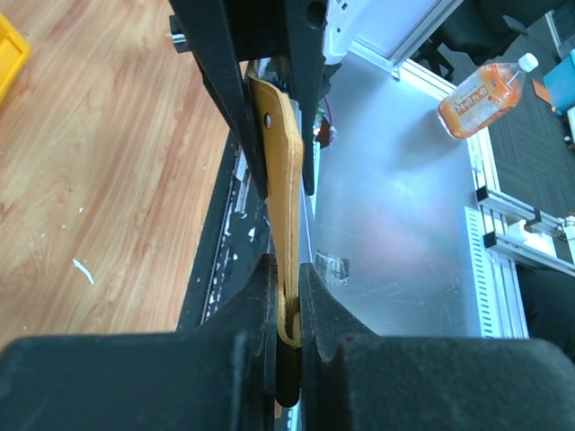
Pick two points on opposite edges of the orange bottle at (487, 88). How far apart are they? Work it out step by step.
True span ≈ 9.9 cm
Edge pixels: (475, 72), (504, 112)
Span in the image = √((504 - 475)² + (112 - 72)²) = 49 px
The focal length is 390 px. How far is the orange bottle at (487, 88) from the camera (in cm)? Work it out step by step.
Depth = focal length × true span / span in the image = 390 × 9.9 / 49 = 78.8 cm
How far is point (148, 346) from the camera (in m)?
0.034
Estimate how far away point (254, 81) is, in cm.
16.0
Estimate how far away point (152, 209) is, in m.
0.473
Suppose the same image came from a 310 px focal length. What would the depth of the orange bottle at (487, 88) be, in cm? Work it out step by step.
Depth = focal length × true span / span in the image = 310 × 9.9 / 49 = 62.6 cm
